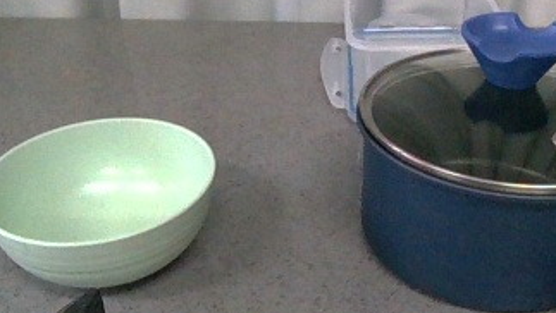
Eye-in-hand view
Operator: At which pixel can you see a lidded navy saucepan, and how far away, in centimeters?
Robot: (498, 188), 33 cm
